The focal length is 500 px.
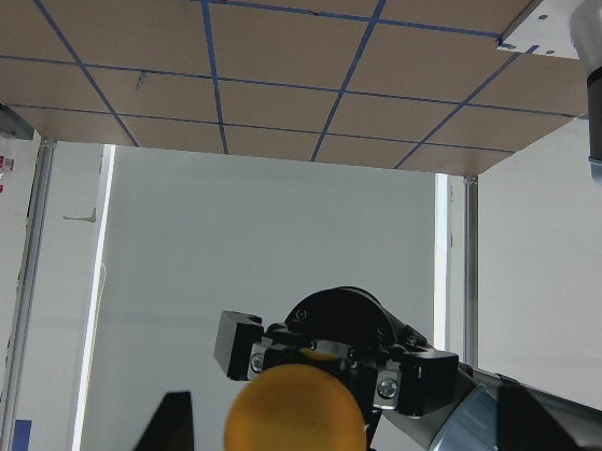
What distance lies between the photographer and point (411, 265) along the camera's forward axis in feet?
8.184

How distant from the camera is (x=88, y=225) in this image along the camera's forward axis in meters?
2.390

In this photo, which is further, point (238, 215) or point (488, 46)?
point (238, 215)

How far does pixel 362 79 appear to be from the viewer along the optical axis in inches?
35.22

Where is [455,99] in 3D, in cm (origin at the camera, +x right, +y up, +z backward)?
(29.6, 24.3, -96.0)

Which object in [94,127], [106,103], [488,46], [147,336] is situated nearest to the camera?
[488,46]

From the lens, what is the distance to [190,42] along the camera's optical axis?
0.804m

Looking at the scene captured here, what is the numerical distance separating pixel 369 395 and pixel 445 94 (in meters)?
0.803

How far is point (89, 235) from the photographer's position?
2387mm

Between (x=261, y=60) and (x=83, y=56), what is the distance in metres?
0.311

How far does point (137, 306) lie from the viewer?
236.0 cm

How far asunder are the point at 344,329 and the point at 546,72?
71.7 centimetres

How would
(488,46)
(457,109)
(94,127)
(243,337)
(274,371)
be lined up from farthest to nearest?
(94,127) → (457,109) → (488,46) → (243,337) → (274,371)

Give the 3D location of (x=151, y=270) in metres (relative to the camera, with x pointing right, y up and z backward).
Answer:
(-0.709, -0.214, -2.383)

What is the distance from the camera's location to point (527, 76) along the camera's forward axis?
849mm

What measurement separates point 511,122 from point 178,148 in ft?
2.748

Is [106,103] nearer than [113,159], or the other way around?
[106,103]

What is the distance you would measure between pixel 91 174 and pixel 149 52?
173.5cm

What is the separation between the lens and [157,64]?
2.894ft

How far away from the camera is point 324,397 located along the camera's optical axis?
190 millimetres

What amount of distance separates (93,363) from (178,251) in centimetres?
63.5

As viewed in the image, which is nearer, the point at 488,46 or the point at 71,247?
the point at 488,46

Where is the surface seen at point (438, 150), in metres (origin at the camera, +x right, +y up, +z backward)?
(0.348, 0.191, -1.262)
